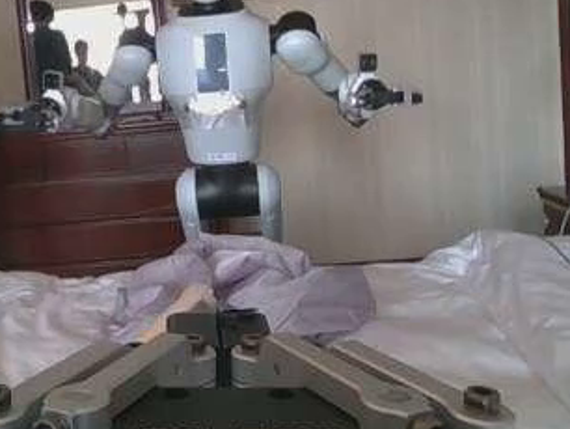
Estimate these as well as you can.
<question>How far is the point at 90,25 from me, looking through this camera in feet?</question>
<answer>11.0 feet.</answer>
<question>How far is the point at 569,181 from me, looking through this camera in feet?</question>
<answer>11.7 feet.</answer>
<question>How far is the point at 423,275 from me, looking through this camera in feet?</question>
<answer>5.2 feet.</answer>
